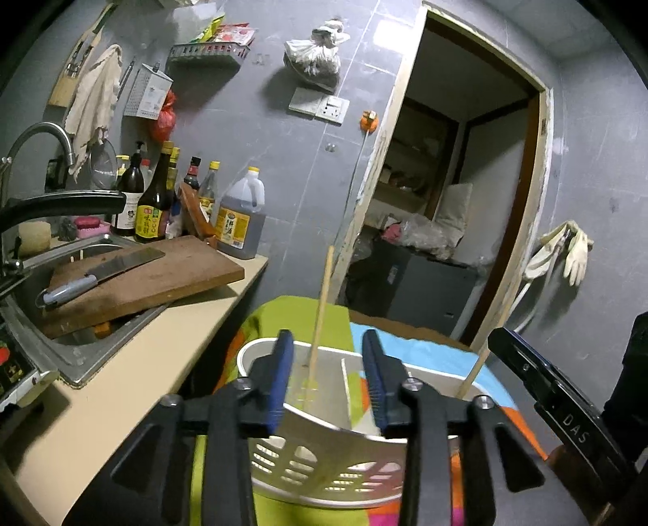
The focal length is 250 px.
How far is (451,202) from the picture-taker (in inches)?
63.38

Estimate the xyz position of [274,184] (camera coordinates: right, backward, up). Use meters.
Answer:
(-0.150, -0.697, 0.263)

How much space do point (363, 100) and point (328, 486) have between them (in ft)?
2.81

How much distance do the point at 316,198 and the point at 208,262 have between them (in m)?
0.40

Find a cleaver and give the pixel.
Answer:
[101,271]

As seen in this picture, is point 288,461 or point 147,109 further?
point 147,109

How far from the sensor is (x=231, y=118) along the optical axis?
62.5 cm

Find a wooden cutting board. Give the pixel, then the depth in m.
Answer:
(162, 275), 0.350 m

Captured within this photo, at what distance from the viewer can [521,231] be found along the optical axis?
797mm

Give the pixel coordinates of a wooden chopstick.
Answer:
(321,311)

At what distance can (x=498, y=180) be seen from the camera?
1183 millimetres

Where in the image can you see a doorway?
[465,202]

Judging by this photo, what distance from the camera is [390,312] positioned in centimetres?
122.3

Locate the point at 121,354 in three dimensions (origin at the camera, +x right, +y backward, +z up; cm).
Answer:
(-23.5, -20.2, -9.3)

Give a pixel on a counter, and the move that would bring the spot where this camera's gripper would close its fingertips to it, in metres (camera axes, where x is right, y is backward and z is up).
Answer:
(133, 384), offset (-0.194, -0.047, -0.079)

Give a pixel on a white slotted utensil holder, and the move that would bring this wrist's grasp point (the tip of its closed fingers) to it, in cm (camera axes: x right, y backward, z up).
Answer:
(324, 457), offset (0.0, 2.0, -6.8)

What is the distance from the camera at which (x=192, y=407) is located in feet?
0.22

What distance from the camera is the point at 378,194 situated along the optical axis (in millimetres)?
1978

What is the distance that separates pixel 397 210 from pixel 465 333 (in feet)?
4.25

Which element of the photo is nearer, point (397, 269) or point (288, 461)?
point (288, 461)

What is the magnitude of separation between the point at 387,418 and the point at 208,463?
0.05m

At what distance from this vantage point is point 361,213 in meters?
0.75
